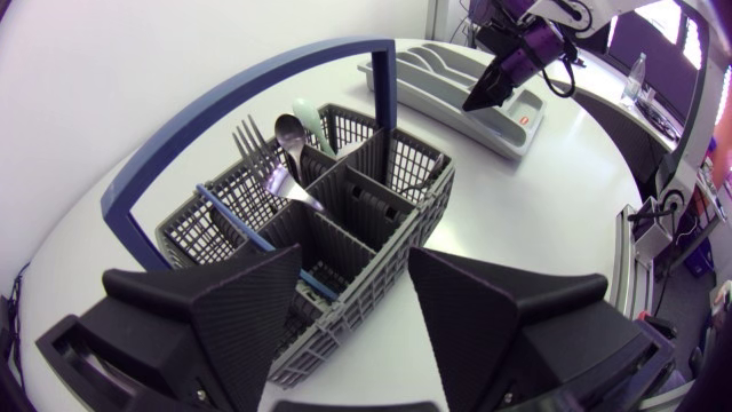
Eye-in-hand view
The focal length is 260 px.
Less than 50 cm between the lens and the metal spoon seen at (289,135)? Yes.
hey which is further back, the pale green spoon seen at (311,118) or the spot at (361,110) The spot at (361,110).
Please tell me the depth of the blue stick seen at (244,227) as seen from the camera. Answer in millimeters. 162 mm.
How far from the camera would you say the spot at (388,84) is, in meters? 0.198 m.
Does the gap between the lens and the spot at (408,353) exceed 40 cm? No.
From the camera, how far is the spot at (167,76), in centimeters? 44.1 cm.
